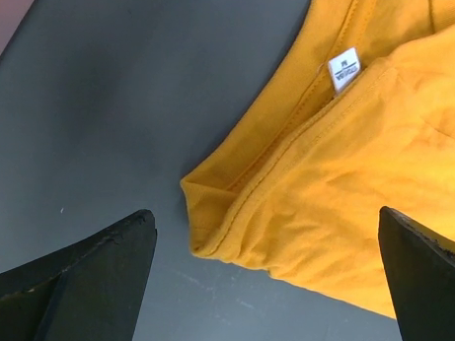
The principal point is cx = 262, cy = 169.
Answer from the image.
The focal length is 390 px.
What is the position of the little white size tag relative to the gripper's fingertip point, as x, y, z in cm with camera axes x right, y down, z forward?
(3.6, -6.5, 2.5)

